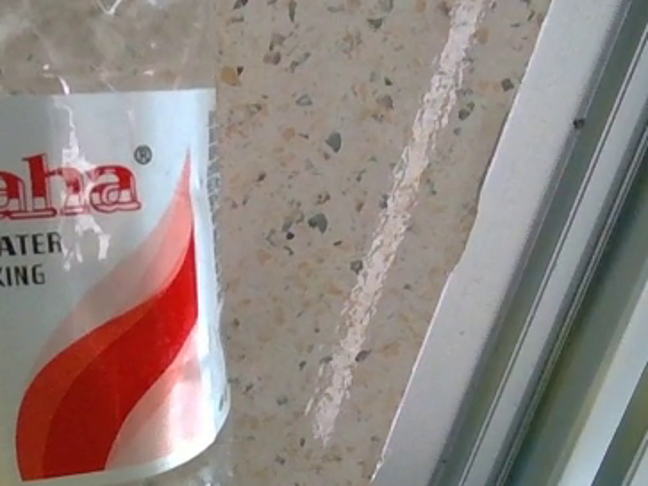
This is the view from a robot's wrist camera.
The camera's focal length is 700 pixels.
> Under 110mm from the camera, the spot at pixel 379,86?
No
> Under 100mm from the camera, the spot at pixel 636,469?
No
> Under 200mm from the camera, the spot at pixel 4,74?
Yes
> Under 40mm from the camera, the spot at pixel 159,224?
No
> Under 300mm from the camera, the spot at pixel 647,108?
Yes
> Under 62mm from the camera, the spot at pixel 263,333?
No
